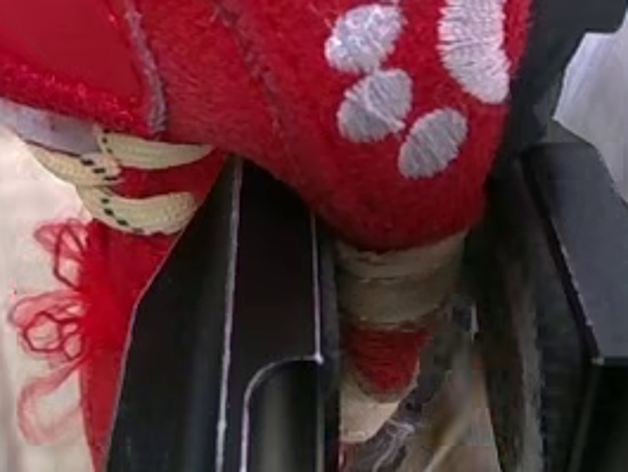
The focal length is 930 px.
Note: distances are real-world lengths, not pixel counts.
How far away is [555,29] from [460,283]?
2.5 cm

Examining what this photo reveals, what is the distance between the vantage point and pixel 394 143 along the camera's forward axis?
67mm

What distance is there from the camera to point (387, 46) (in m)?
0.064

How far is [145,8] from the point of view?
6.6 centimetres

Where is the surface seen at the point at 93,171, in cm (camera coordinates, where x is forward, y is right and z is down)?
(8.9, -2.1, -0.6)

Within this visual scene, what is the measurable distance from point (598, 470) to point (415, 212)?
0.072ft

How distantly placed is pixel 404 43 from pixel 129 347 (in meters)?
0.028

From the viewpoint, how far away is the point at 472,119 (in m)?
0.068

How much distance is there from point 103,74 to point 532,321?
36 mm

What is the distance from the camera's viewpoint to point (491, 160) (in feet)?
0.239

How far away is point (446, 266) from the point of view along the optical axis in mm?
78

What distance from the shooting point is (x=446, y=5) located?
6.4cm

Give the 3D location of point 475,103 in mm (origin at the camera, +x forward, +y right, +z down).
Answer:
(67, 12, -10)

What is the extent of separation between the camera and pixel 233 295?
6.3 centimetres

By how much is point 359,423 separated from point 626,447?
3.7 cm

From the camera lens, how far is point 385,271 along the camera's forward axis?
0.076 m

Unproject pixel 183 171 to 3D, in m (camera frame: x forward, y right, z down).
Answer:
(0.084, -0.012, -0.006)
